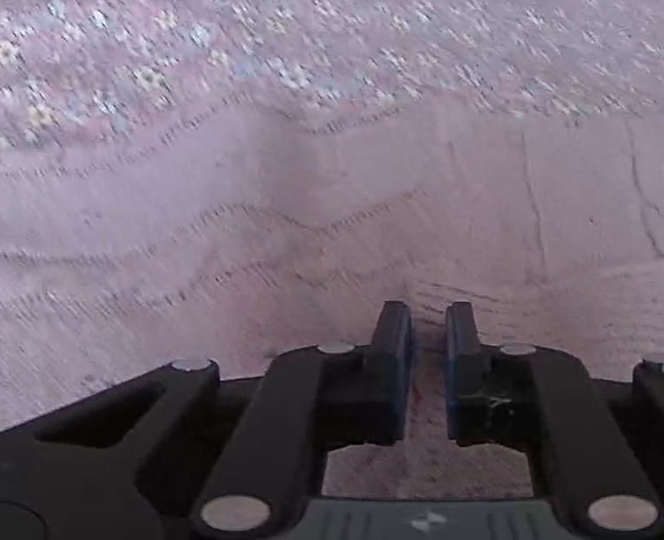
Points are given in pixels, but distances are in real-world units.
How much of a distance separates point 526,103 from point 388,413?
0.20 m

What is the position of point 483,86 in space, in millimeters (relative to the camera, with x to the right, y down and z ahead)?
(64, -77, 265)

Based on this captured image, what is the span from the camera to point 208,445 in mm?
92

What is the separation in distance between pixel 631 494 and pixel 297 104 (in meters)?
0.20

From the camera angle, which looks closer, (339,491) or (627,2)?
(339,491)

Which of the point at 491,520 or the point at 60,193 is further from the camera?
the point at 60,193

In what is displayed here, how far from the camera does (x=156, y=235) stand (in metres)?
0.19

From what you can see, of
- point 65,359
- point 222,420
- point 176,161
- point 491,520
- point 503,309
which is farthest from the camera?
point 176,161

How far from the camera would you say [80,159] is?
21.1 centimetres

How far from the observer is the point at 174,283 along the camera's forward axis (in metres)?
0.18

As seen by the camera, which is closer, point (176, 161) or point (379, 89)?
point (176, 161)

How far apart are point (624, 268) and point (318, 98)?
0.13 metres

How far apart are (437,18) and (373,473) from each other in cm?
23.4

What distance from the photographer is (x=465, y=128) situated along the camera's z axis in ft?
0.76

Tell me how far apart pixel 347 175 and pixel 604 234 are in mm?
89

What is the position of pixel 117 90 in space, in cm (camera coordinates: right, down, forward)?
(-8.3, -6.5, 23.5)

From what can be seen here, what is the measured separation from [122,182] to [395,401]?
0.14 metres

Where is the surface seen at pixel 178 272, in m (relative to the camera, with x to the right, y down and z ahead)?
(-0.044, 0.002, 0.184)

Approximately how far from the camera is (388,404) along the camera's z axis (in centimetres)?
10.2

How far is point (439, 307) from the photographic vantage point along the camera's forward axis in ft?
0.59

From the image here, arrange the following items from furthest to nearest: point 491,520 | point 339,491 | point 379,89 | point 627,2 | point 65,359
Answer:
point 627,2
point 379,89
point 65,359
point 339,491
point 491,520

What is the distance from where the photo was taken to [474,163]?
22.0 centimetres

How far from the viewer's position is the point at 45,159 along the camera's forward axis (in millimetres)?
209
